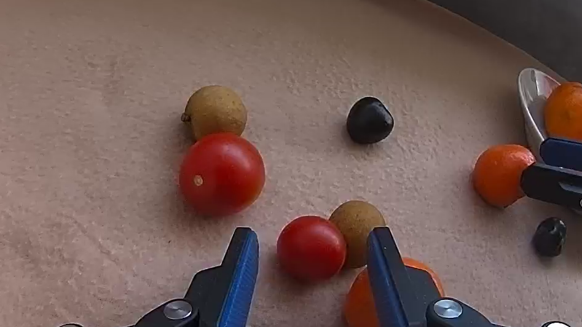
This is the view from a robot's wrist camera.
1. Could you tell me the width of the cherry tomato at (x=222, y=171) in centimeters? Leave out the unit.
3.1
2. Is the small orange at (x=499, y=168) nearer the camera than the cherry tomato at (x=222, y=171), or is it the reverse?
cherry tomato
